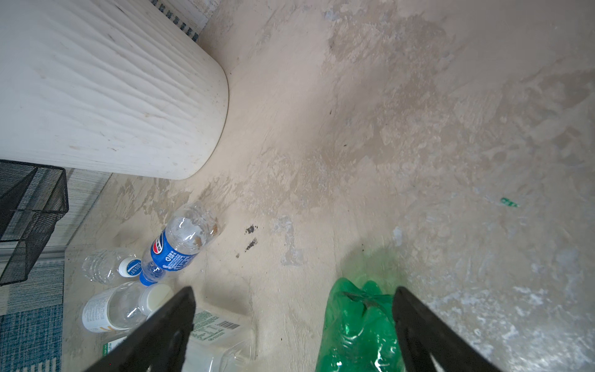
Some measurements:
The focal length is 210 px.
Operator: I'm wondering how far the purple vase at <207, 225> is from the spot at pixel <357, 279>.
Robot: I'd need a view that shows the purple vase, and this one doesn't.
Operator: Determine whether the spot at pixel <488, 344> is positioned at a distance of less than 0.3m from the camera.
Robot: Yes
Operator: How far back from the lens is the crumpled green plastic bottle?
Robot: I'd say 0.15m.
